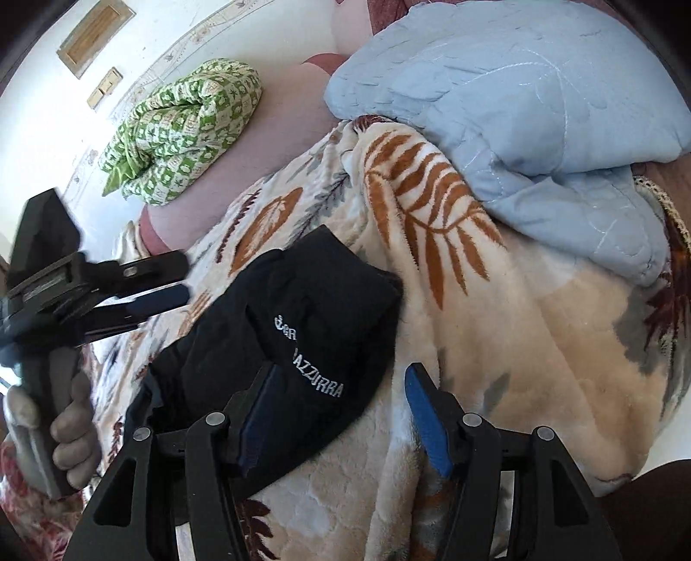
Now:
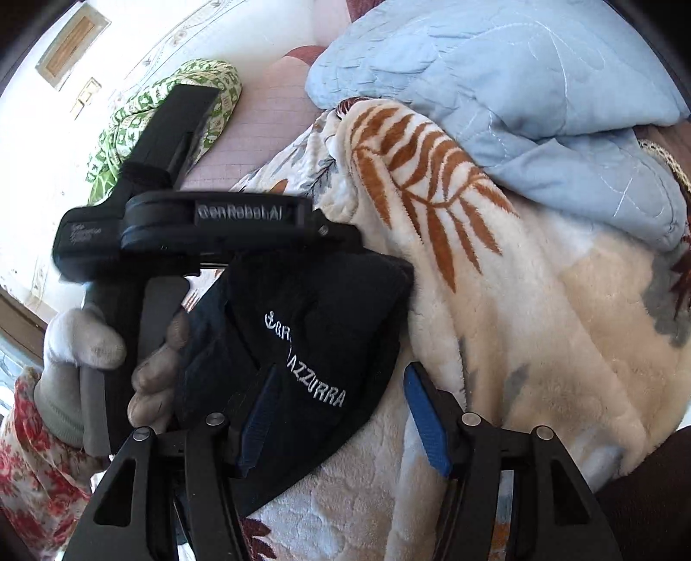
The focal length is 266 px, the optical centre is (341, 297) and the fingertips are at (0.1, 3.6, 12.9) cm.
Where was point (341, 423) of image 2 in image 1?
[339, 416]
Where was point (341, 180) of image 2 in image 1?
[354, 196]
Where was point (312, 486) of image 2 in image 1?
[311, 471]
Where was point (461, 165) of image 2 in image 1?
[462, 198]
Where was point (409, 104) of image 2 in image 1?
[422, 130]
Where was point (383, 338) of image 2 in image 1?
[375, 342]
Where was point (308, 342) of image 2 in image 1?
[310, 343]
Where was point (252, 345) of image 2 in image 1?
[272, 342]
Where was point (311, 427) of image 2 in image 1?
[311, 419]
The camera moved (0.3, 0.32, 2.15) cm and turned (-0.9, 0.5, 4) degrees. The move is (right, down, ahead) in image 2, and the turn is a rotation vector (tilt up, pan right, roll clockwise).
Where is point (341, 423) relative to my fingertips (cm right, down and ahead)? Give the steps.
In image 1: (339, 416)
Lens distortion: too large to triangulate
Depth ≈ 11.3 cm
Right of the camera ≈ 0.0 cm
Down from the camera ≈ 5.8 cm
From the fingertips = (right, down, depth) - fingertips = (0.0, 5.8, 11.3) - (0.1, 3.6, 12.9) = (-0.1, 2.2, -1.6) cm
If I closed now, would that point be between the fingertips? maybe
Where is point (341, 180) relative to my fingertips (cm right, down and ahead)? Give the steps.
In image 1: (354, 196)
Lens distortion: too large to triangulate
Depth ≈ 25.9 cm
Right of the camera ≈ 0.0 cm
Down from the camera ≈ -12.3 cm
From the fingertips = (right, down, depth) - fingertips = (0.0, -12.3, 25.9) - (0.1, 3.6, 12.9) = (-0.1, -15.9, 13.0) cm
If I closed now, would that point be between the fingertips? no
